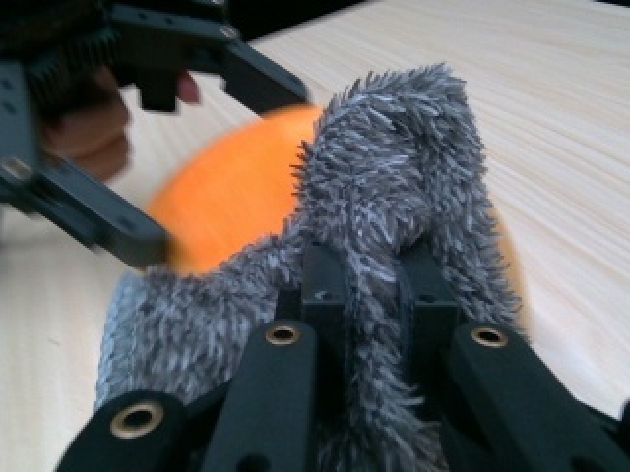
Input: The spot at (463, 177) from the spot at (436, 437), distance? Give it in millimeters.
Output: 54 mm
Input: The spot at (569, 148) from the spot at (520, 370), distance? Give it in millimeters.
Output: 270 mm
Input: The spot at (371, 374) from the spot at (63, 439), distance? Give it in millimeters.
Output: 176 mm
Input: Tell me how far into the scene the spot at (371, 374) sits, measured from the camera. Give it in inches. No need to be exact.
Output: 3 in
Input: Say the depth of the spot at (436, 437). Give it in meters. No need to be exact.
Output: 0.08 m
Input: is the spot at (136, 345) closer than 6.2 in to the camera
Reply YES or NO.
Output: YES
